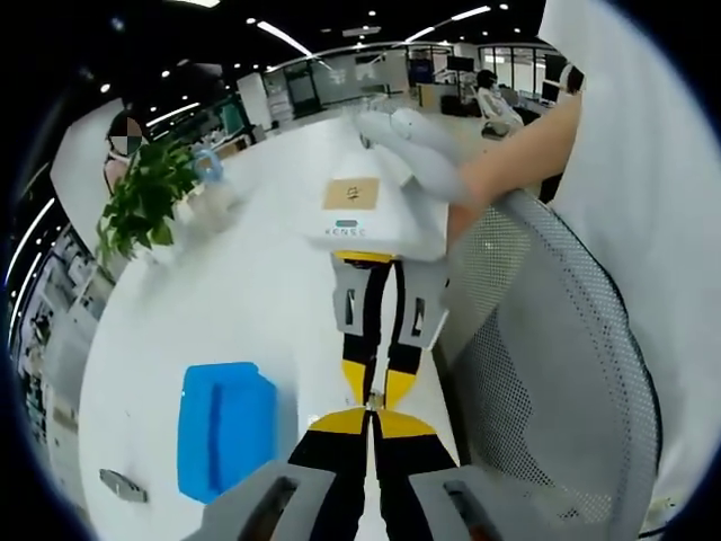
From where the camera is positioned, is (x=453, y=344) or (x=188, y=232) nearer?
(x=453, y=344)

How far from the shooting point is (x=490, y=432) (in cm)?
19.5

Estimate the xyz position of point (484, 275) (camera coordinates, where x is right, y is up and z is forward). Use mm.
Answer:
(131, 21, 256)

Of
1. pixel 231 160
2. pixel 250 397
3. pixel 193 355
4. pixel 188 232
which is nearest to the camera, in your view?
pixel 250 397

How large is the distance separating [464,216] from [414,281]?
6.3 cm

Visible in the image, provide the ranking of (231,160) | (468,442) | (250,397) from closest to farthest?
(468,442), (250,397), (231,160)

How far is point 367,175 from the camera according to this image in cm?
9.2

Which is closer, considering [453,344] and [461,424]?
[461,424]

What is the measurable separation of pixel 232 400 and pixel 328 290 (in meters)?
0.21

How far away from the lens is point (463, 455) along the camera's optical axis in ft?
0.66

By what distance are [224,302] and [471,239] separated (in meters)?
0.40

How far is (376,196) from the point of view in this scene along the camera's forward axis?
0.09 meters

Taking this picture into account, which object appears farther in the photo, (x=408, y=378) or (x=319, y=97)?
(x=319, y=97)

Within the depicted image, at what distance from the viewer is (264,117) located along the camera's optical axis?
12.100 feet

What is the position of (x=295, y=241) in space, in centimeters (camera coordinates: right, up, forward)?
(-14.3, 9.6, 41.9)

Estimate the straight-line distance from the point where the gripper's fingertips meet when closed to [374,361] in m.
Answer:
0.07

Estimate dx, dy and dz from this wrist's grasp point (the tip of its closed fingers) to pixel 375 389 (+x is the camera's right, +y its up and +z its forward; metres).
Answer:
(0.000, -0.044, 0.125)

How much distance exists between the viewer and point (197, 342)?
31.5 cm

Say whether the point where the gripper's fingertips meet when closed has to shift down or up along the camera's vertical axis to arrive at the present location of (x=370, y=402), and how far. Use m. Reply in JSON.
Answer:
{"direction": "down", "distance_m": 0.034}

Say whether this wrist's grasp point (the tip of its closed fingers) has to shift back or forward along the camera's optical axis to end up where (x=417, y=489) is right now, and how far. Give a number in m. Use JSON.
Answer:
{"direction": "back", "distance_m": 0.069}

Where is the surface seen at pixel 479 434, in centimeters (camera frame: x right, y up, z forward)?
(11.5, -15.2, 20.5)

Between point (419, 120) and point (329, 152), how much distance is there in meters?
0.79

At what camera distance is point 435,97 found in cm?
245.2

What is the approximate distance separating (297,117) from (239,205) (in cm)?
517.8

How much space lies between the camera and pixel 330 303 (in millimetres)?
320

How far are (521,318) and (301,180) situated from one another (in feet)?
2.06

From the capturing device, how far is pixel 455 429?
0.23 m
